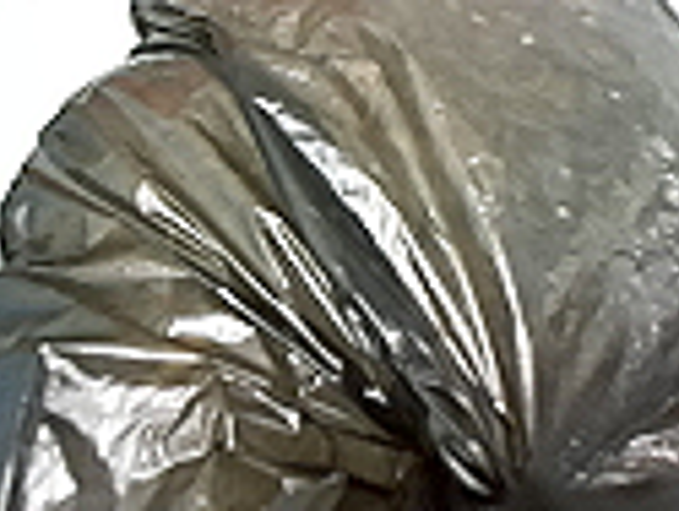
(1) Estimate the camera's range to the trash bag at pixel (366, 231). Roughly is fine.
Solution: 12 centimeters.
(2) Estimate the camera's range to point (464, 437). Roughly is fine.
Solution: 11 centimeters.
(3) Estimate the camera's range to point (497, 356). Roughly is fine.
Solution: 11 centimeters.
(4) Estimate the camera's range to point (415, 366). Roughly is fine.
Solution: 12 centimeters.
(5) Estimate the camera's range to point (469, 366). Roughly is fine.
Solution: 11 centimeters.
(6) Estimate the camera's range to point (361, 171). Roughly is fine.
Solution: 12 centimeters.
